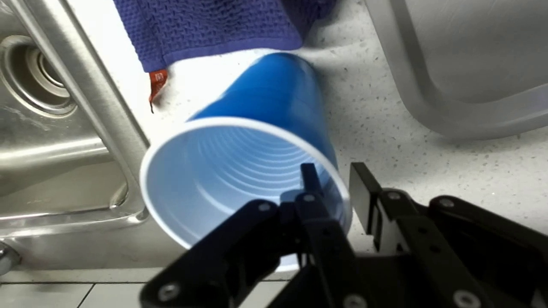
In the real scene, the spot at (202, 249) and the spot at (522, 219) are separated by 27.9 centimeters, point to point.
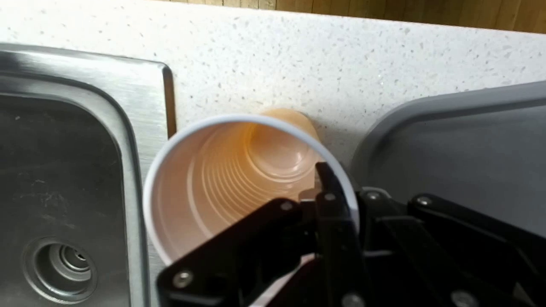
In the real scene, the spot at (381, 47) and the spot at (519, 125) are separated by 11.8 centimeters, point to point.
